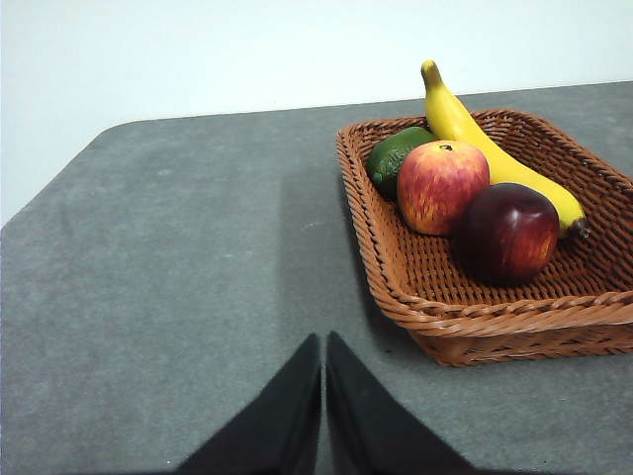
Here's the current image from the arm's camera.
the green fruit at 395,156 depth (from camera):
0.385 meters
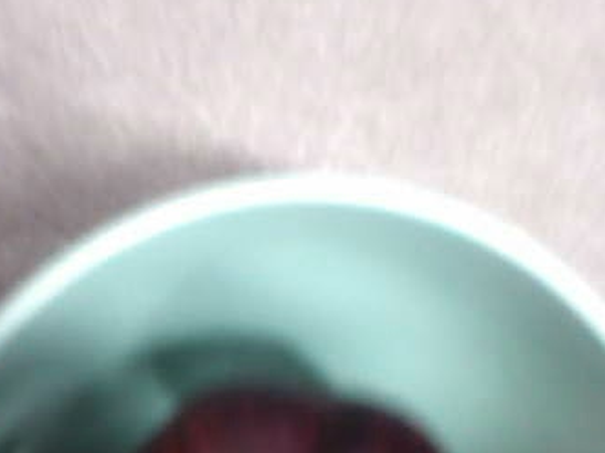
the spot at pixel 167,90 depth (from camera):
0.185 meters
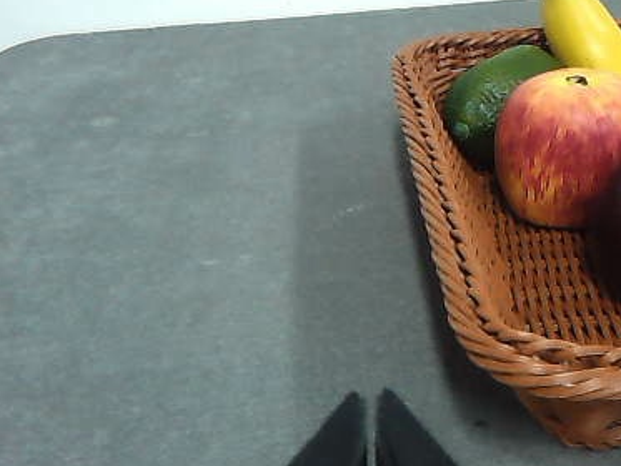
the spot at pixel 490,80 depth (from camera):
0.385 meters
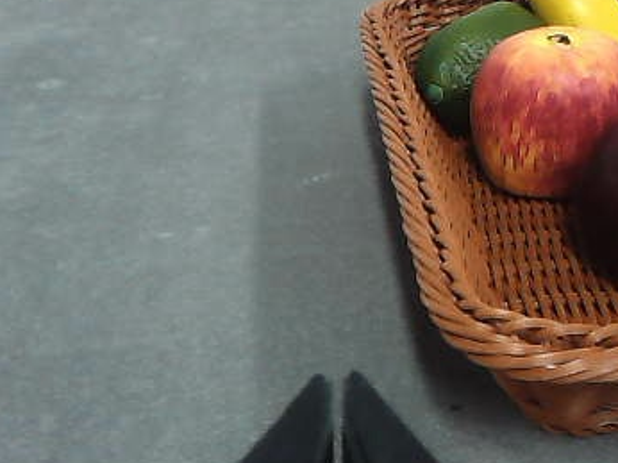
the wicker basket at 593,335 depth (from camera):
0.208 meters
